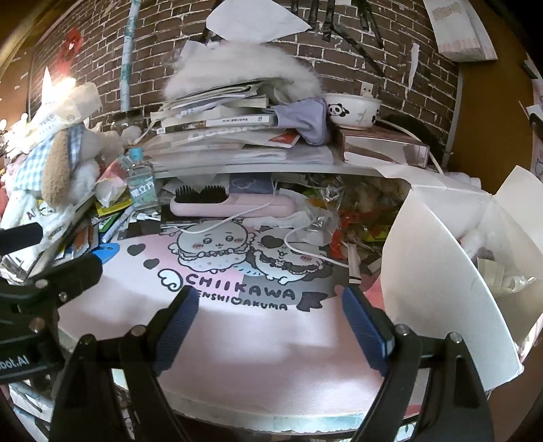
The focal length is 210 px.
Find the depth of the surface at x=388, y=100. Answer in inches. Tell me briefly.
The camera is 18.8 inches from the surface at x=388, y=100.
What's the z-distance of the surface at x=115, y=336 from the camera in inches? Tell me briefly.
It's about 5.6 inches away.
Identify whichever of the surface at x=260, y=97 and the surface at x=116, y=268 lies farther from the camera. Tell me briefly.
The surface at x=260, y=97 is farther.
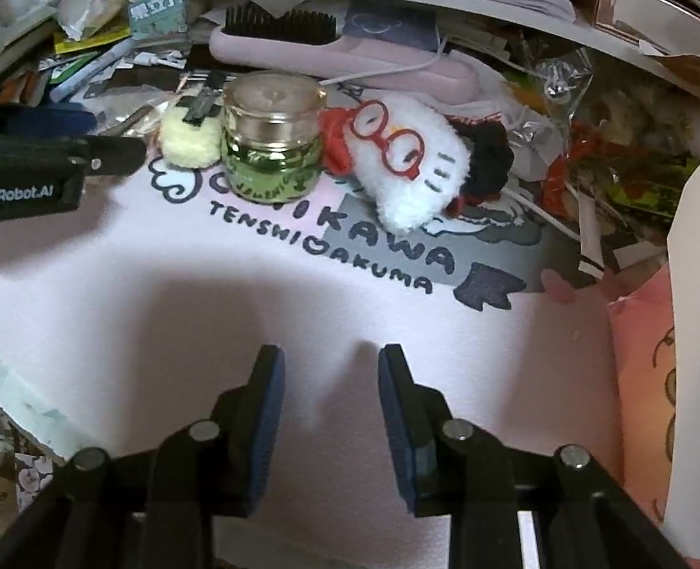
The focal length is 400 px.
Find the depth of the surface at x=161, y=197. Answer in inches. Tell me briefly.
The camera is 6.5 inches from the surface at x=161, y=197.
What's the z-distance of the surface at x=147, y=96 from the camera in inches? Tell me briefly.
It's about 8.3 inches away.
Identify whichever of the surface at x=380, y=268 and the surface at x=354, y=393 lies farther from the camera. Tell me briefly.
The surface at x=380, y=268 is farther.
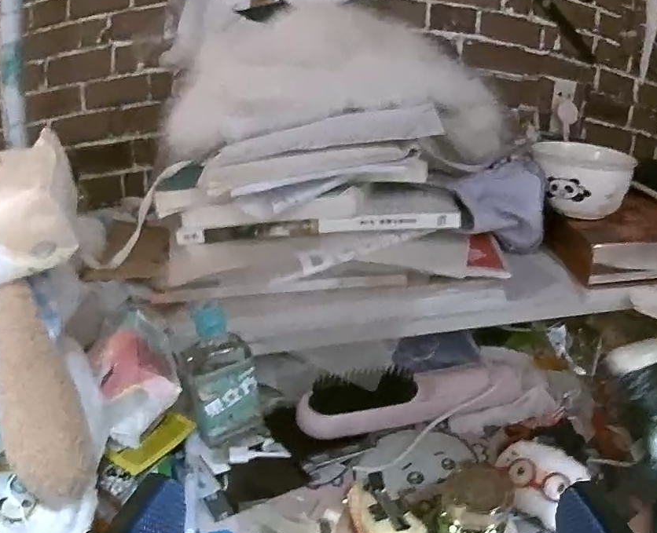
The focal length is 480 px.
Find the depth of the surface at x=251, y=332. Answer in inches. Tell me briefly.
The camera is 15.0 inches from the surface at x=251, y=332.
What's the z-distance of the surface at x=403, y=56 from the camera in inches? Tell me briefly.
It's about 18.9 inches away.
Identify whichever of the surface at x=86, y=237 and the surface at x=277, y=461 lies farther from the camera. Tell me briefly.
The surface at x=86, y=237 is farther.
